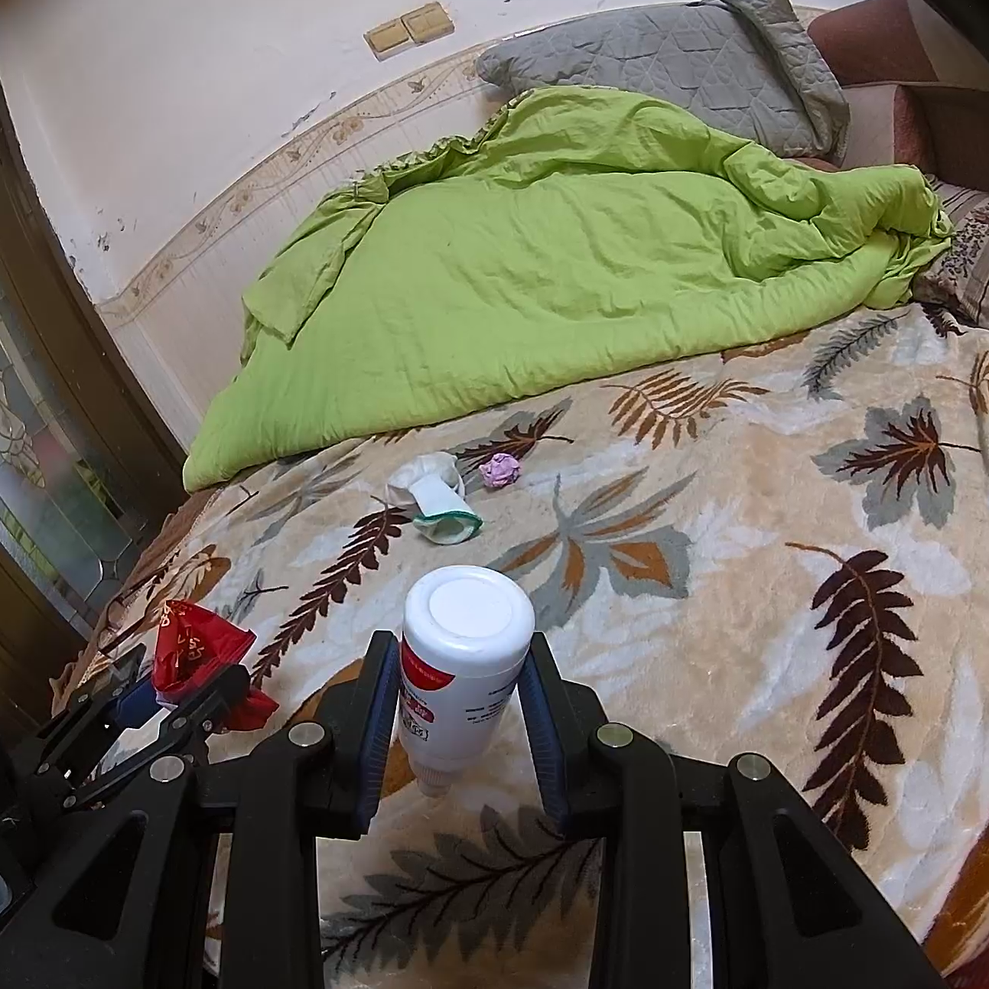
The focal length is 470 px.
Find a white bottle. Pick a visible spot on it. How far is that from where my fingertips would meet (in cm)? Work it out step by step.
Where the fingertips would meet: at (458, 651), depth ≈ 12.9 cm
White bottle: at (469, 624), depth ≈ 9.9 cm
Ahead = object depth - fingertip depth = 9.9 - 12.9 = -3.0 cm
Right of the fingertips ≈ 0.2 cm
Down from the fingertips ≈ -1.5 cm
Straight-line distance = √(ahead² + right² + down²) = √((-3.0)² + 0.2² + (-1.5)²) = 3.4 cm
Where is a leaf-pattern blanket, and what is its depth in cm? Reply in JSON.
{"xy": [808, 548], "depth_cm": 20.5}
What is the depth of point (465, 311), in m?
0.561
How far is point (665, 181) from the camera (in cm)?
47.5
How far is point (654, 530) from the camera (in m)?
0.277
